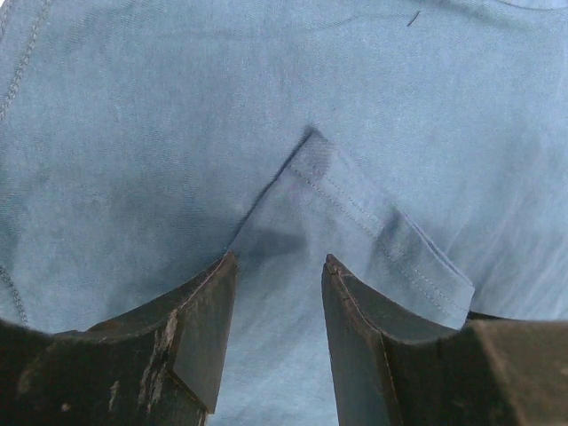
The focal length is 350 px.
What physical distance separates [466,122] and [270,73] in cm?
10.5

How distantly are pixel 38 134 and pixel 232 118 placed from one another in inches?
2.49

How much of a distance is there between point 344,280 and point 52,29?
0.381 feet

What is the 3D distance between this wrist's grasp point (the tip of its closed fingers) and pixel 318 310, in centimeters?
4.5

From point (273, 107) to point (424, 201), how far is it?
9.5cm

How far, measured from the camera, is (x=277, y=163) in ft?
0.471

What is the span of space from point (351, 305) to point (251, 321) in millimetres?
85

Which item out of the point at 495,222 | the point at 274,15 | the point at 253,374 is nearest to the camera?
the point at 274,15

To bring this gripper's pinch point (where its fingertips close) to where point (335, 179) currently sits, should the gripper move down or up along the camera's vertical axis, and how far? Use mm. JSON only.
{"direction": "up", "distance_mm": 35}

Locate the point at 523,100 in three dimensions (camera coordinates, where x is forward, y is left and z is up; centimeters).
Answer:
(18.2, -12.6, 6.2)

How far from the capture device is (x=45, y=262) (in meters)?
0.123

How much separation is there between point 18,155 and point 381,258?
6.17 inches

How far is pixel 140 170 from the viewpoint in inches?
4.92

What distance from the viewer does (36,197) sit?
11.5cm

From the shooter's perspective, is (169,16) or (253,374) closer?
(169,16)

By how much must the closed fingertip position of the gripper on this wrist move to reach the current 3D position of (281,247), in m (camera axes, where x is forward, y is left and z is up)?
(0.007, -0.004, 0.005)

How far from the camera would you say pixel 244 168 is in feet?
0.456

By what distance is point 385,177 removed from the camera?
16.6 cm

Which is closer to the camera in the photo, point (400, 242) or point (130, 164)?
point (130, 164)

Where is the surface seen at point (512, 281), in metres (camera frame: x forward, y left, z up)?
(0.233, -0.153, -0.044)

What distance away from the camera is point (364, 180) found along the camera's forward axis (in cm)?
15.7

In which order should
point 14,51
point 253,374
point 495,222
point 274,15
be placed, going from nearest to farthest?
point 14,51 < point 274,15 < point 253,374 < point 495,222

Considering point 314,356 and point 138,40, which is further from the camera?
point 314,356

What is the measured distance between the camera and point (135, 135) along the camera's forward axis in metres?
0.121

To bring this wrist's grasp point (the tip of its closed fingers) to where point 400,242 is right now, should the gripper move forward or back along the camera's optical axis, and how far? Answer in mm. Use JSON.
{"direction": "forward", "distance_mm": 28}

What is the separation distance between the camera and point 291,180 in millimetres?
146

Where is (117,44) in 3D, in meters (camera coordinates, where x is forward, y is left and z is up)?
(0.110, 0.054, 0.055)
